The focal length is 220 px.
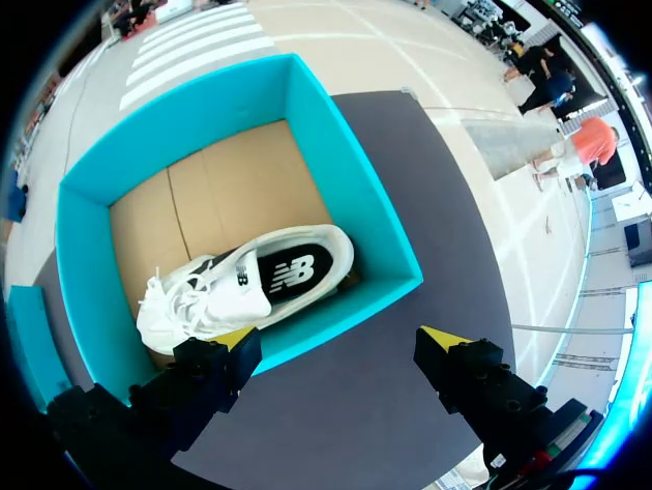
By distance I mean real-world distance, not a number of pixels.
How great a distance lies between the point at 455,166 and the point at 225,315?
0.486 meters

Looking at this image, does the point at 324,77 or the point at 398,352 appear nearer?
the point at 398,352

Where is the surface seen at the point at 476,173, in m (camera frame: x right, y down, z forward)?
(1.220, -0.600, 1.407)

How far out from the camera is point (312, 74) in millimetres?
188

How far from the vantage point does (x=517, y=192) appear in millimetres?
1556

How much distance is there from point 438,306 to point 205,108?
462mm

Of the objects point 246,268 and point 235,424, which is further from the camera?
point 235,424

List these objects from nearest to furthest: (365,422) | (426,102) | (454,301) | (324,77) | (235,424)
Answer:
(235,424) < (365,422) < (454,301) < (324,77) < (426,102)

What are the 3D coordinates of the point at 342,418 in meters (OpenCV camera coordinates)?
(0.021, 0.275, 0.267)

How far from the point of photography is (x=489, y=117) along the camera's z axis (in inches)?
65.63

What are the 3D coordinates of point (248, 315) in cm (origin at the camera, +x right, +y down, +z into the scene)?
(-6.6, 5.9, 17.0)

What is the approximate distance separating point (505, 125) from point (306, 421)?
330.9 centimetres

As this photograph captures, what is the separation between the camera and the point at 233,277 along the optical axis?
17.7cm

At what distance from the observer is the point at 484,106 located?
5.545ft

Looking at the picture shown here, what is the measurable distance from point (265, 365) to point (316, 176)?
24.7 cm

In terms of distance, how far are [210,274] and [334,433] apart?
0.317m

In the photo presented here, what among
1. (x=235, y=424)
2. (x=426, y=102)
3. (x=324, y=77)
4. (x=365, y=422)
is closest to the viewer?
(x=235, y=424)

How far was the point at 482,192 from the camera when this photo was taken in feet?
4.556

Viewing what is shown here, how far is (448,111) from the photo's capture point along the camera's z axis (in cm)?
147.5

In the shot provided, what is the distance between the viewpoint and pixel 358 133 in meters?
0.348

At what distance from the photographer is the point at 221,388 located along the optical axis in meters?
0.063

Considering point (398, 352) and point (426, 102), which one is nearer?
point (398, 352)

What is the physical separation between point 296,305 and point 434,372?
0.132m
